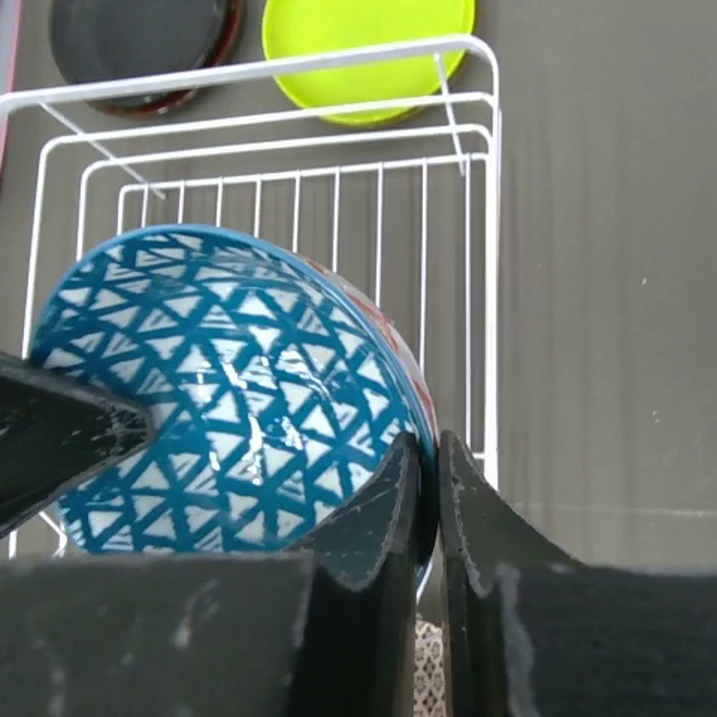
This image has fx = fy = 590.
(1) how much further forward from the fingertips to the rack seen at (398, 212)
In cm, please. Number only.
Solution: 26
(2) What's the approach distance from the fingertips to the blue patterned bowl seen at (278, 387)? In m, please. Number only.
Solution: 0.03
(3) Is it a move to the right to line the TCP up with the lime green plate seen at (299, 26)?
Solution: nope
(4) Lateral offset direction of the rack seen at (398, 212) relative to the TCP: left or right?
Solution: left
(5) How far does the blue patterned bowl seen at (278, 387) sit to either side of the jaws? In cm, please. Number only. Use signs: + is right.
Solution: -5
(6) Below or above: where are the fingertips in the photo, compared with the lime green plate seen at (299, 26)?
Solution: below
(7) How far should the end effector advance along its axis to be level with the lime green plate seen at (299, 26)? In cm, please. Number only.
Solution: 38
